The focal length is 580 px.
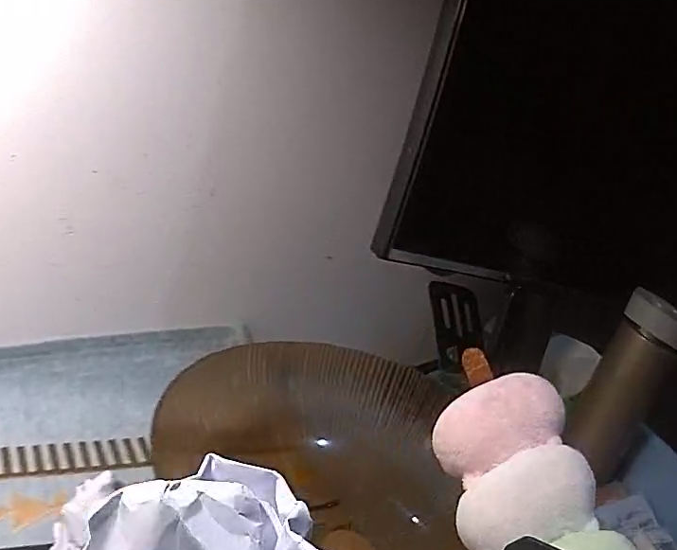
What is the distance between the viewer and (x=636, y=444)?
0.536m

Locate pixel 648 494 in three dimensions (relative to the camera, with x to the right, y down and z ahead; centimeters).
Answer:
(33.2, 19.5, 51.2)

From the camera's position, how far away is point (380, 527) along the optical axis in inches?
14.39

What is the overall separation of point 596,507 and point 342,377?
0.912 feet

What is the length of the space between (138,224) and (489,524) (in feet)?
1.031

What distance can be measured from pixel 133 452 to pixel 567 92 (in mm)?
402

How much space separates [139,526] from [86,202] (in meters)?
0.325

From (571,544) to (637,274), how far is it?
44.1 cm

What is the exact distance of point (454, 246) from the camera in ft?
1.343

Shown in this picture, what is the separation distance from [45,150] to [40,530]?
0.778 ft

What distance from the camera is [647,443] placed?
0.528 meters

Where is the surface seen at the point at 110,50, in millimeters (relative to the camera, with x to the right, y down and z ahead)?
(-134, -151, 335)

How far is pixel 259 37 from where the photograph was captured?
38.7cm

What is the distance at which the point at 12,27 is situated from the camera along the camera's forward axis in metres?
0.294

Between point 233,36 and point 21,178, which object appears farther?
point 233,36

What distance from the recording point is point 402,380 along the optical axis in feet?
1.441

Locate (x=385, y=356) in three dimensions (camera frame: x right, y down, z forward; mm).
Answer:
(49, 81, 590)

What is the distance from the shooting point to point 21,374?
0.372 meters

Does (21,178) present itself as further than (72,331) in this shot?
No

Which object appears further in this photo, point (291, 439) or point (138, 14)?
point (291, 439)

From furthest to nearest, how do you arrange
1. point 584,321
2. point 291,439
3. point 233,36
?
point 584,321 > point 291,439 > point 233,36

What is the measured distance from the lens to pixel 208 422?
1.153 ft

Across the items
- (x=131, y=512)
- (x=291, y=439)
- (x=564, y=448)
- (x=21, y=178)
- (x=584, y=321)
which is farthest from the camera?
(x=584, y=321)
